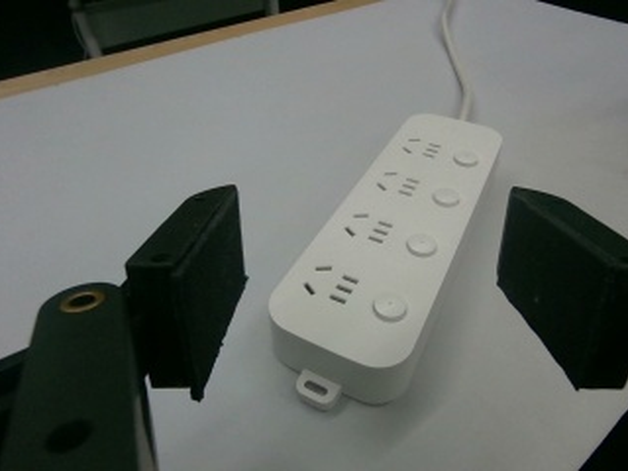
distance camera to point (138, 36) = 163.0 cm
point (277, 360) depth = 20.5 cm
point (452, 55) range from camera = 44.9 cm
viewer distance to point (313, 291) = 19.5 cm
farthest of point (189, 338) and point (403, 238) = point (403, 238)
dist point (0, 309) to point (277, 360) = 15.4 cm
point (403, 238) / point (452, 55) distance = 32.1 cm
